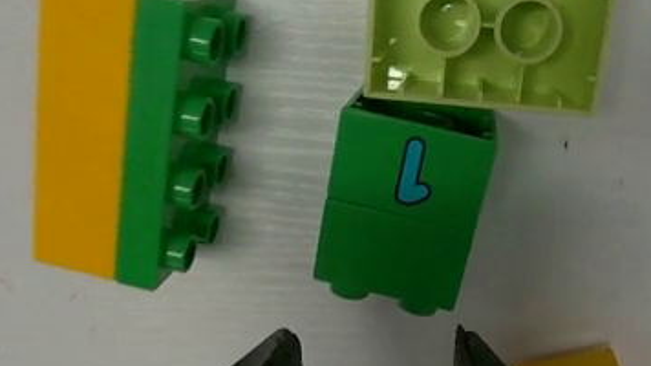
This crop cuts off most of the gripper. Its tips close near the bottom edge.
**Tell me whether the jaws would still fall short of the green brick at (x=481, y=21) once pushed 1.9 cm along their axis.
A) Yes
B) No**
A

**Do you need to move left to be aligned with the green brick at (x=481, y=21)?
A) No
B) Yes**
A

